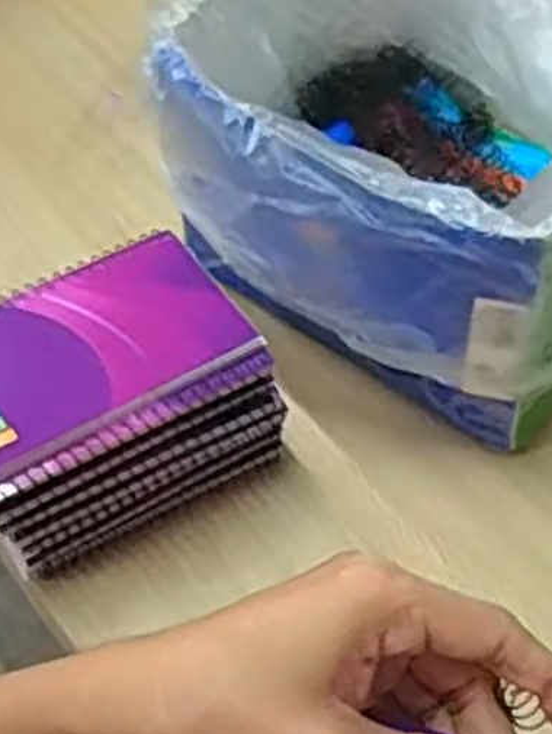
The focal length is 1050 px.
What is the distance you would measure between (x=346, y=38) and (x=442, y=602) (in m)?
0.402

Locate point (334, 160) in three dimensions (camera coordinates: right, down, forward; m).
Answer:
(0.024, -0.083, 0.430)

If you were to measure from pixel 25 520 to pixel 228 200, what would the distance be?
0.161 metres

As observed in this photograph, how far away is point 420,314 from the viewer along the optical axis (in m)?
0.438

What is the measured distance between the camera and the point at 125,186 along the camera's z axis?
66.9 cm

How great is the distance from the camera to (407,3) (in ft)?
1.939

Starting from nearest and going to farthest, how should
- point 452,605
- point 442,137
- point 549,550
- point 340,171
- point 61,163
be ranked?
point 452,605
point 340,171
point 549,550
point 442,137
point 61,163

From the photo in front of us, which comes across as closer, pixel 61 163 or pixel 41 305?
pixel 41 305

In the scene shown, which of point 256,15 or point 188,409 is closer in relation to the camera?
point 188,409

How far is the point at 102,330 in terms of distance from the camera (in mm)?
457

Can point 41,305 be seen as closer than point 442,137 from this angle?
Yes

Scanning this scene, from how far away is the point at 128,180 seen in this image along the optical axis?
2.198 feet

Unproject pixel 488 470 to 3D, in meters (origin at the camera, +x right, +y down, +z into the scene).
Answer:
(0.103, 0.050, 0.505)

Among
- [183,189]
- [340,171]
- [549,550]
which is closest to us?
[340,171]

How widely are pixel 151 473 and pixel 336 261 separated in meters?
0.121

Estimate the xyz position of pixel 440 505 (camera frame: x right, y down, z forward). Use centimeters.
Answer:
(7.9, 6.6, 49.7)

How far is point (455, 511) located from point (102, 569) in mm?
167

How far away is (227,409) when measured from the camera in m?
0.455

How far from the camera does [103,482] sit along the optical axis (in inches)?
17.46

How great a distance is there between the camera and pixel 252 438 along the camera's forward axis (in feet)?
1.578

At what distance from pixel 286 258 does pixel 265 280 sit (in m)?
0.025

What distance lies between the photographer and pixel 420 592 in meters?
0.292

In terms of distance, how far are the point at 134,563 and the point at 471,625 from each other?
0.236 m
